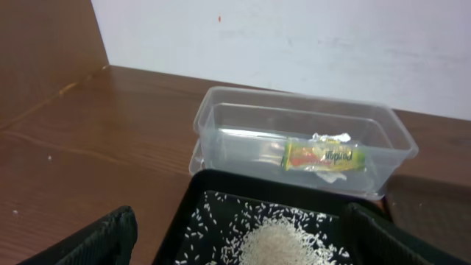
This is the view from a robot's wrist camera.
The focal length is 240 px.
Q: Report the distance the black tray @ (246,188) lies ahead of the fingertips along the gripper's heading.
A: 21.8 centimetres.
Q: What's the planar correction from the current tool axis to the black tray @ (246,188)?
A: Right by 1.4 centimetres, down by 16.4 centimetres.
